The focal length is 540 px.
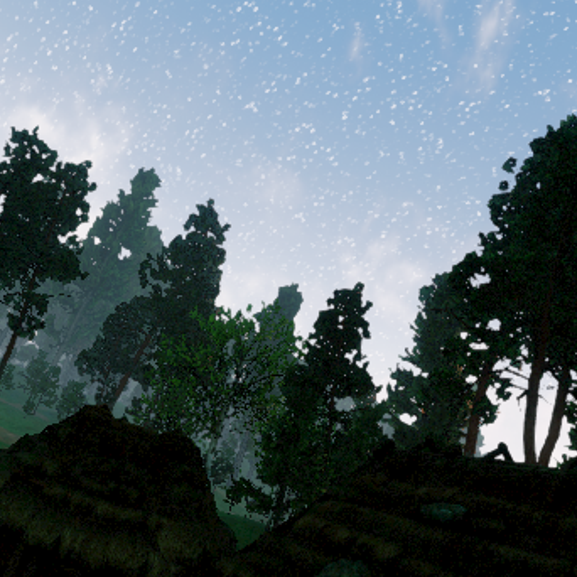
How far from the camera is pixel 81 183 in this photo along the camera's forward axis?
70.7 metres

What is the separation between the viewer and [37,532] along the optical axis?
11.2 metres

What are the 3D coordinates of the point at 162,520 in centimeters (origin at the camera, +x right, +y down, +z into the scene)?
(-292, 532, 1189)

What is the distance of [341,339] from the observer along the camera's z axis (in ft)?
171

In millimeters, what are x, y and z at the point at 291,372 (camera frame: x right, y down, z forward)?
(-49, 7506, 47766)

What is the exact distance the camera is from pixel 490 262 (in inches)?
1495

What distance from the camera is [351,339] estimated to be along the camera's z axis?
1996 inches

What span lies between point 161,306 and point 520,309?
144 feet

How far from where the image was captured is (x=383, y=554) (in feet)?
31.2

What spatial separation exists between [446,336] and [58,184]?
55.4 m

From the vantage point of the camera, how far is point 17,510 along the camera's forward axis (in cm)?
1135

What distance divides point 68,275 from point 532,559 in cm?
6205

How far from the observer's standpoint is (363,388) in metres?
46.5

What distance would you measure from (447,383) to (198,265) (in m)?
47.9

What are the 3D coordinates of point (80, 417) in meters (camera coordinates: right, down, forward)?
(-5.70, 3.52, 14.01)

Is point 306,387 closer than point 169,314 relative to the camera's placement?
Yes

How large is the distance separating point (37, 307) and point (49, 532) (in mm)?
61908

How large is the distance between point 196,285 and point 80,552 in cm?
6497

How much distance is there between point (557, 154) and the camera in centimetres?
4235
